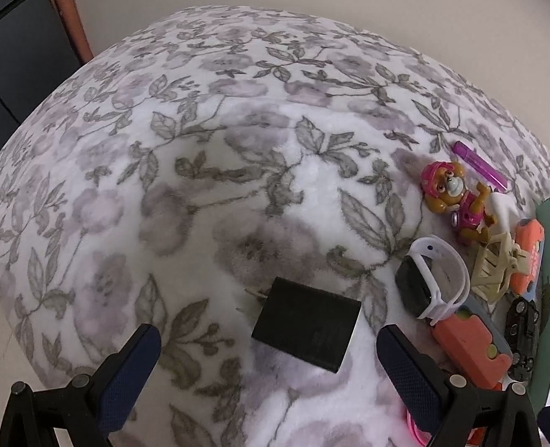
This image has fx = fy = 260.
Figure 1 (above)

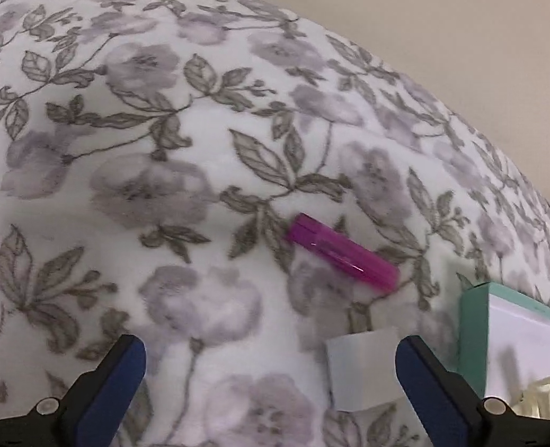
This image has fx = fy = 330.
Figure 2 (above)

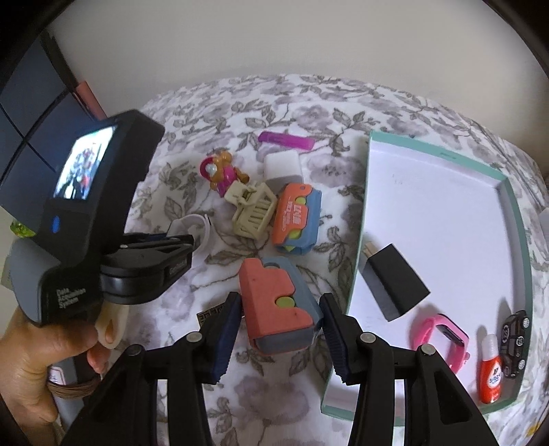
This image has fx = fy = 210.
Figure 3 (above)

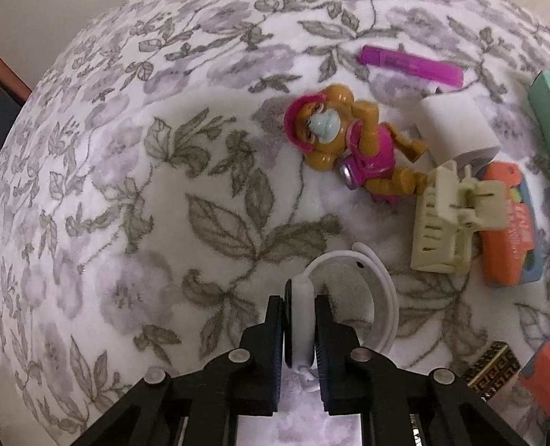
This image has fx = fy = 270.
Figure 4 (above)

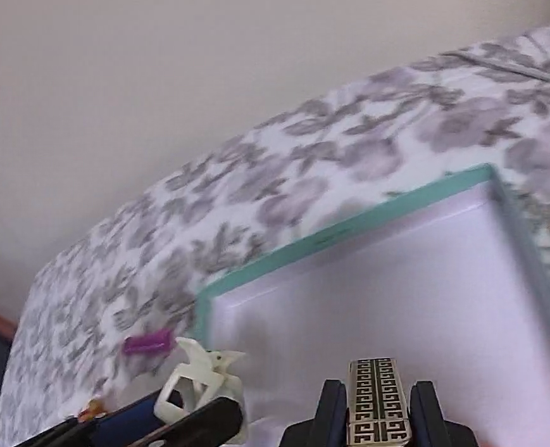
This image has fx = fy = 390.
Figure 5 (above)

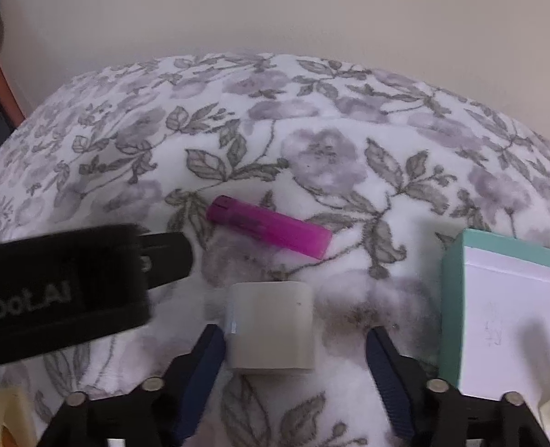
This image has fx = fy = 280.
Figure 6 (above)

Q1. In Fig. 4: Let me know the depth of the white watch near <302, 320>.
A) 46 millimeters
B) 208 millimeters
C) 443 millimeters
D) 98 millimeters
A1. D)

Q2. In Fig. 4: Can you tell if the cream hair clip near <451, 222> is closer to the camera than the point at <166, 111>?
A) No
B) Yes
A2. B)

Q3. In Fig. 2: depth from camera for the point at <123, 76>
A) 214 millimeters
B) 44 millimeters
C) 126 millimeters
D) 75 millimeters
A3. A)

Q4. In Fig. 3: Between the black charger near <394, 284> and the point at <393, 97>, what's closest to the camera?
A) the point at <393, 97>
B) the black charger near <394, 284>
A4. B)

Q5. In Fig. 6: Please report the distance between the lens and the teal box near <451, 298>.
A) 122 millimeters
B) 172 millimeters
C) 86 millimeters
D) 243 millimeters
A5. A)

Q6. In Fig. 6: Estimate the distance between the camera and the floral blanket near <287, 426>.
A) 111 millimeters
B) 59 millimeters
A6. A)

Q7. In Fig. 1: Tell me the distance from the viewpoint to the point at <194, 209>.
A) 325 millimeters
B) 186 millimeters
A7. B)

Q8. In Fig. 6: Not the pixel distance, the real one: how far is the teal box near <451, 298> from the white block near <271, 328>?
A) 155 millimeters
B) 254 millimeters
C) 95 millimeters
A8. C)

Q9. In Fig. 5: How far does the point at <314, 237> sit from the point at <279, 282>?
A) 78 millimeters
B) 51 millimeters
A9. B)

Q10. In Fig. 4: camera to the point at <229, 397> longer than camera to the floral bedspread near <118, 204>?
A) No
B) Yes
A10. A)

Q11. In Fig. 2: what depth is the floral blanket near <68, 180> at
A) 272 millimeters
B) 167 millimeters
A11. B)

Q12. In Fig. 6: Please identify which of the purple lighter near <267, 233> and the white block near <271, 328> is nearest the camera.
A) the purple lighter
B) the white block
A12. B)

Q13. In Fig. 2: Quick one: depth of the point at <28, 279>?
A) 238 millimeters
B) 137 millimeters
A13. B)

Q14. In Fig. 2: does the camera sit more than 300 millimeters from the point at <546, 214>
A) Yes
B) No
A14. A)

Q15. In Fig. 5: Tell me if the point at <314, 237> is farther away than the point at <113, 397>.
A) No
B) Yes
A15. A)

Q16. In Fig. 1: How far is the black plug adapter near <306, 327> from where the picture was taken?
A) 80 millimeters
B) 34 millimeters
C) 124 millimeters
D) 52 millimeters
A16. C)

